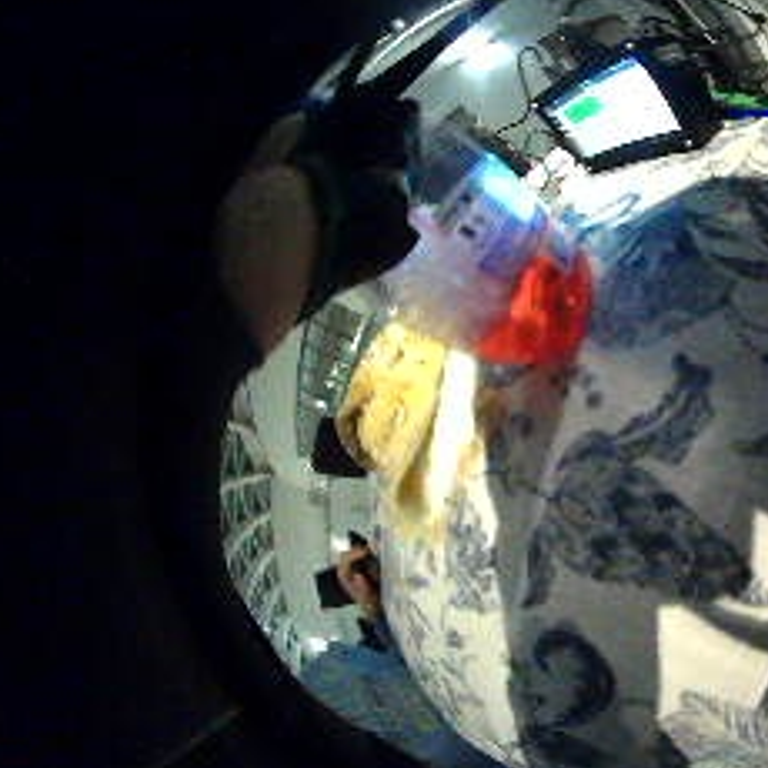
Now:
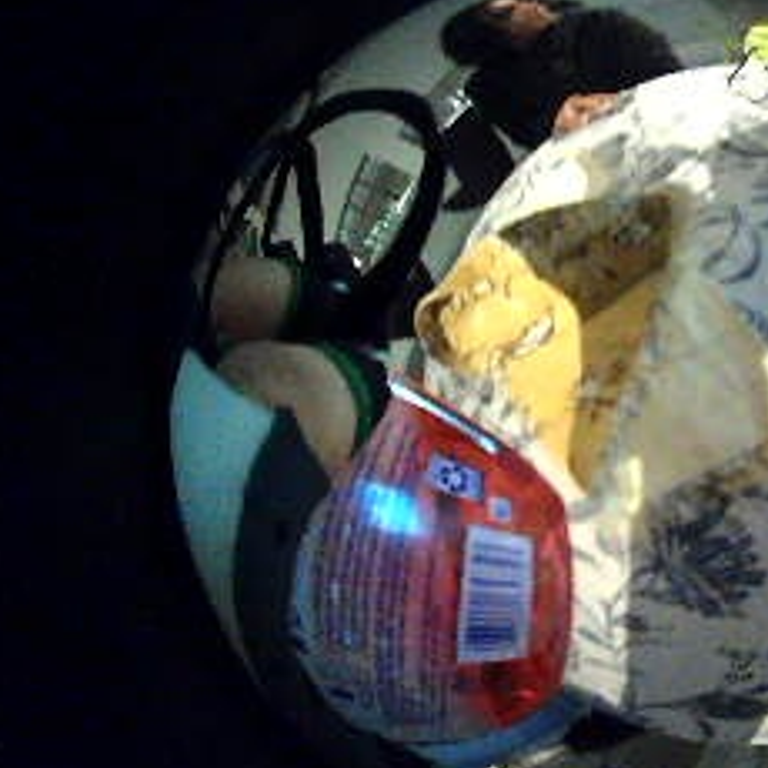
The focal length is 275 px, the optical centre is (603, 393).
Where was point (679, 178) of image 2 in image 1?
hidden
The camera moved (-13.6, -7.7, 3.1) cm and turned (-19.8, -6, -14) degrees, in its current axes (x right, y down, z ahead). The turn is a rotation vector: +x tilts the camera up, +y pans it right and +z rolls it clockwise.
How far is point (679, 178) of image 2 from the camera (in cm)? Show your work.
Same point in image 1: hidden, so can't triangulate
Estimated depth ≈ 17.5 cm
